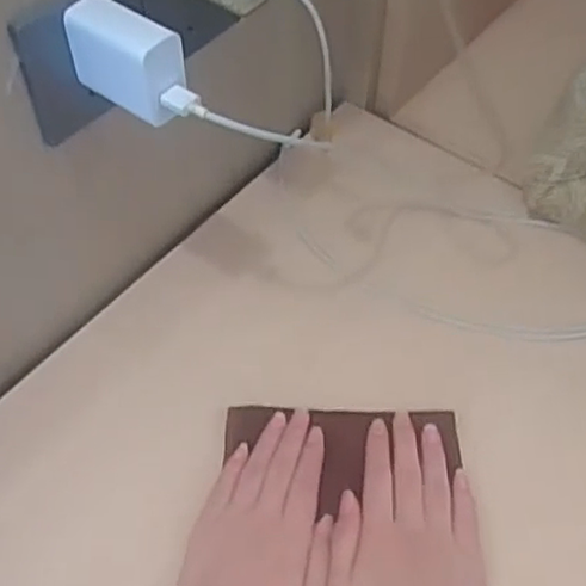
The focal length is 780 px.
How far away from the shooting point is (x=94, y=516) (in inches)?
19.41

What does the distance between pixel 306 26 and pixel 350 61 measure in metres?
0.075

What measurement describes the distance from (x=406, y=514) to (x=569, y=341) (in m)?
0.191

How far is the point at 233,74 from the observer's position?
2.041 ft

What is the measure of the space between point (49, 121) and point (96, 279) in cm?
14.0

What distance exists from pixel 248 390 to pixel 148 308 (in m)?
0.101

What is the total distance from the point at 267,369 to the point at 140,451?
10.7cm

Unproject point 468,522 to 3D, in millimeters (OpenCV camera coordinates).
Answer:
(107, 139, 481)

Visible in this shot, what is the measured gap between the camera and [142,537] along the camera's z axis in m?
0.489

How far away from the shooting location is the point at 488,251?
613mm

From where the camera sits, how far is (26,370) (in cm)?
53.9

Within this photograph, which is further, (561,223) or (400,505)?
(561,223)

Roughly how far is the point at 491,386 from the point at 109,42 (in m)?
0.350

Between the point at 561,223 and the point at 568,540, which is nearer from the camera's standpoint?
the point at 568,540

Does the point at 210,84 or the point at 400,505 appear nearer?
the point at 400,505

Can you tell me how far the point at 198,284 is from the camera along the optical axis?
59.6cm

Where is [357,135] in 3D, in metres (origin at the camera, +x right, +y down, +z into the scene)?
(0.057, -0.140, 0.687)

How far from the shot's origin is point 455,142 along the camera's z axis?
0.687 m

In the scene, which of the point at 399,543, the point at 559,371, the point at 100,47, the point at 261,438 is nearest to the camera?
the point at 100,47

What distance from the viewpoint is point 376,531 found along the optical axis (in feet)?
1.542

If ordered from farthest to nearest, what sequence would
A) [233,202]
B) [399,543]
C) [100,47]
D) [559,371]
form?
[233,202] > [559,371] > [399,543] > [100,47]

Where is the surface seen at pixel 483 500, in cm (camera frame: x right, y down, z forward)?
(12.5, 13.6, 51.8)

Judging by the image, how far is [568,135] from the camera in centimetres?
57.7
